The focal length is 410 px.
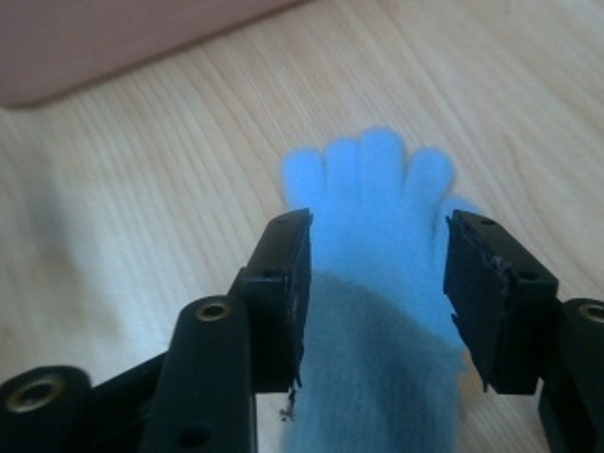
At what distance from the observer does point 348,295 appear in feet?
0.495

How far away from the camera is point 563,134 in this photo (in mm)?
181

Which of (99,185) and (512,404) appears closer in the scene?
(512,404)

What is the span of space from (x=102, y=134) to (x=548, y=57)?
0.228 meters

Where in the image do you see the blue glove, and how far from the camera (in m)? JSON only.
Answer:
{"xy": [369, 218], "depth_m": 0.165}

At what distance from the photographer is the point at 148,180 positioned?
19.3cm

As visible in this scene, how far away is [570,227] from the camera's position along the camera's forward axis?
0.162 metres

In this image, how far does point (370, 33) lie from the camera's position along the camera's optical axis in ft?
0.721

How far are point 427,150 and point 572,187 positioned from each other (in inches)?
2.58

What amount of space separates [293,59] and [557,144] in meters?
0.137

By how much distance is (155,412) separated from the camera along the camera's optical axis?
2.06 inches

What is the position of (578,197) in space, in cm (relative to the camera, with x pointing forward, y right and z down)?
(16.8, 12.1, -1.3)

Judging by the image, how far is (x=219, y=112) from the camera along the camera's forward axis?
0.206 m

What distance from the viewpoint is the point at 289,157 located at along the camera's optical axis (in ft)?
0.623

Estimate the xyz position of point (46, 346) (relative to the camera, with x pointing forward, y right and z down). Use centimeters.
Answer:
(16.5, -9.7, 4.6)

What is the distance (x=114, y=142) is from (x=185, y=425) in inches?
7.19

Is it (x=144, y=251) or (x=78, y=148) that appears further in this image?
(x=78, y=148)

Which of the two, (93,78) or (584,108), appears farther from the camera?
(93,78)
